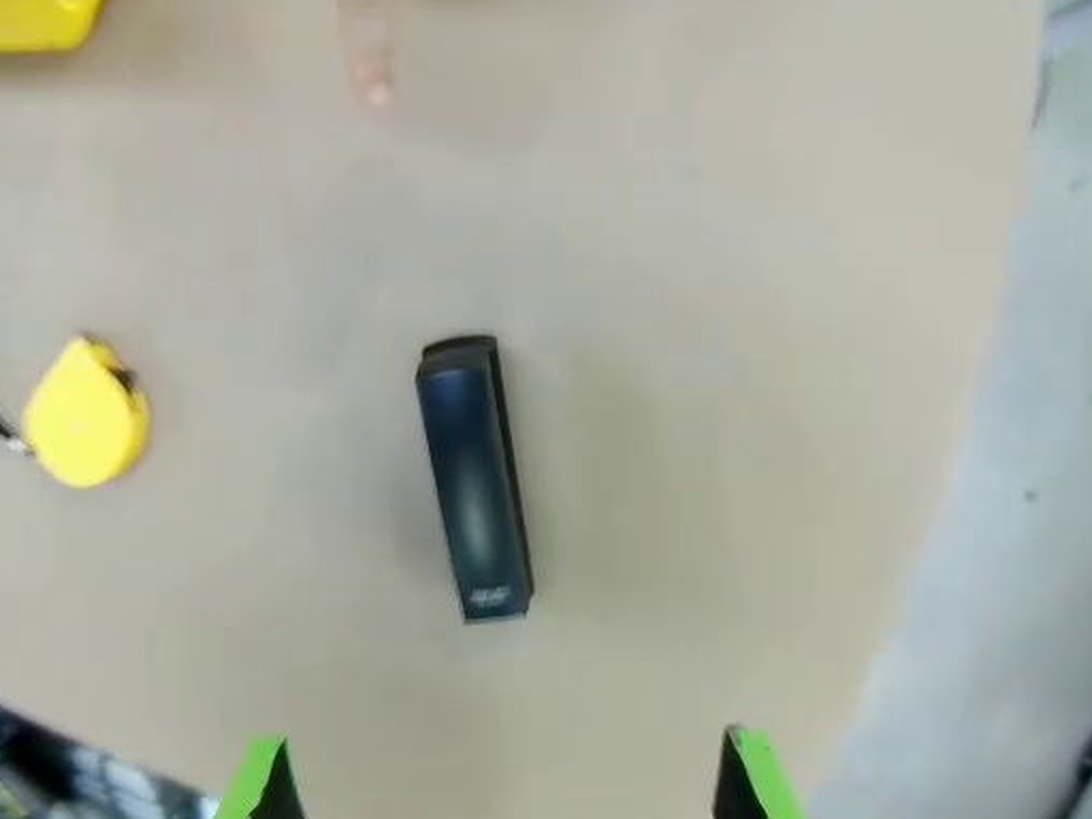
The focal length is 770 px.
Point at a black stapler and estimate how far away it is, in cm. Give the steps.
Pixel: (472, 480)
Endpoints: (435, 485), (515, 472)
Apparent size = √((515 - 435)² + (485 - 472)²) = 81 px
Real size ≈ 3.1 cm
Depth = focal length × real size / apparent size = 770 × 3.1 / 81 = 29.5 cm
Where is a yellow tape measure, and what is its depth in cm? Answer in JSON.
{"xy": [82, 412], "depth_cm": 32.6}
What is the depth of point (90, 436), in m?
0.328
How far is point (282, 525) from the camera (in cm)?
35.7
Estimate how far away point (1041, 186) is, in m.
1.076
